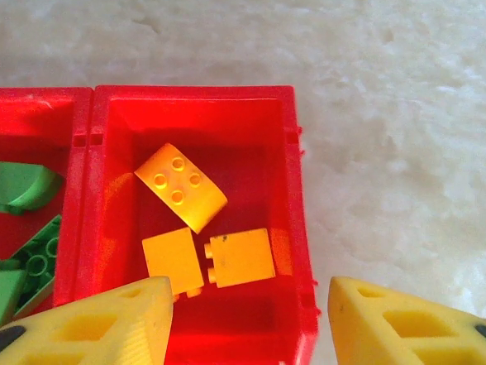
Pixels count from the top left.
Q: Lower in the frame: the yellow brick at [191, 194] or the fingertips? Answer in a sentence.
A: The fingertips are lower in the frame.
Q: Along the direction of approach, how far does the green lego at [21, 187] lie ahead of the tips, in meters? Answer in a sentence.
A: Moving straight along its axis, the tool tip reaches the level of the green lego at [21, 187] after 0.121m.
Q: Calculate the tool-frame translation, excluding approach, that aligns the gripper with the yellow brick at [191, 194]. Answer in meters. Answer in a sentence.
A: Aligning the claw with the yellow brick at [191, 194] in the gripper's frame takes 0.038m left and 0.035m down.
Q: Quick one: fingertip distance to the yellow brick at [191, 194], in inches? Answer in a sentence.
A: From the end effector fingertips to the yellow brick at [191, 194] it is 5.0in.
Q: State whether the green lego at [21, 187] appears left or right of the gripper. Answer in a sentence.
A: Aligning the TCP with the green lego at [21, 187] requires a shift to the left.
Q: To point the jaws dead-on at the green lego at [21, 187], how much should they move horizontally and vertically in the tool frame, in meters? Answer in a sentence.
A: The sideways and vertical offset from the gripper's axis to the green lego at [21, 187] is 0.152m left and 0.032m down.
